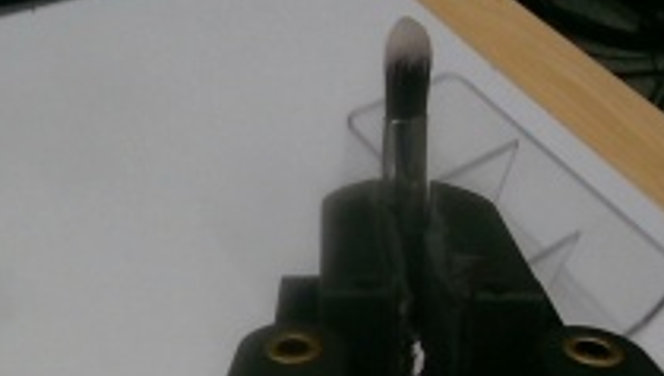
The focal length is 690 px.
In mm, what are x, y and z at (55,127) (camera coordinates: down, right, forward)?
(-35, -163, 406)

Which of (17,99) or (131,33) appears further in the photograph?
(131,33)

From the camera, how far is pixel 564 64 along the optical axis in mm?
519

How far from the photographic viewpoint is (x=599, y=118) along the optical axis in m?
0.48

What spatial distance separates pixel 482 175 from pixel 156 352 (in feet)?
0.55

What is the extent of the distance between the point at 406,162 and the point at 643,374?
37mm

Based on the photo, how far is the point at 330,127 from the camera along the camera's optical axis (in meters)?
0.42

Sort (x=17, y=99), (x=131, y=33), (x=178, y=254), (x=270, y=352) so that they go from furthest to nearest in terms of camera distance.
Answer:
(x=131, y=33) → (x=17, y=99) → (x=178, y=254) → (x=270, y=352)

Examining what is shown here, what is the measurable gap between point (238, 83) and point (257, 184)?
0.290 feet

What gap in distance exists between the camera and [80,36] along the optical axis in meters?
0.47

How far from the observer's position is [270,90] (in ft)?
1.46

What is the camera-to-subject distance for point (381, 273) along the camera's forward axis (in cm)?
8.0

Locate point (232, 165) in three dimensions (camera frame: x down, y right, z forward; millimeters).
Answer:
(-12, -57, 397)

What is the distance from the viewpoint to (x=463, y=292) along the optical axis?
0.08 meters

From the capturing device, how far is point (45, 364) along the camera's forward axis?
307 mm

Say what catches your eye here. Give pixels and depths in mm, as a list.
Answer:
- organiser (589, 248): 272 mm

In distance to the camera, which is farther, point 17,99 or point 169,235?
point 17,99

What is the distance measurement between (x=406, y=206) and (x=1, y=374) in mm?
276
